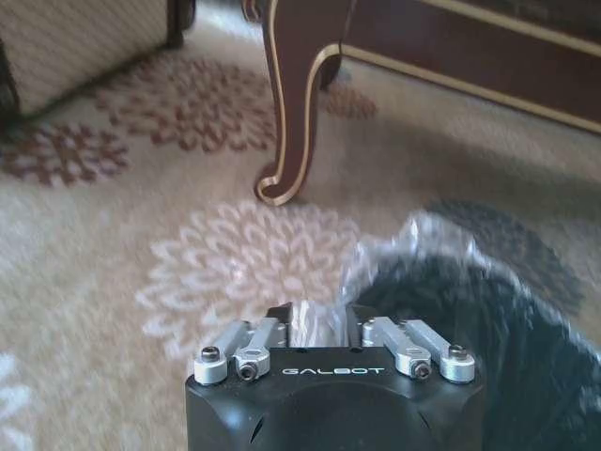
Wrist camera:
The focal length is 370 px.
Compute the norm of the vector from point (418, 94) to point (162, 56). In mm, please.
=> 973
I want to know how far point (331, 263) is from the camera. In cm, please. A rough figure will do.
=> 65
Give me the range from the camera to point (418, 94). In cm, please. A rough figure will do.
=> 150
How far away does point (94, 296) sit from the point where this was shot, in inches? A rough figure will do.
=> 19
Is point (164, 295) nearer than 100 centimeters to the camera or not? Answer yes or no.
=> Yes.
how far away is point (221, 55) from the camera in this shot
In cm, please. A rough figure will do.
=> 127
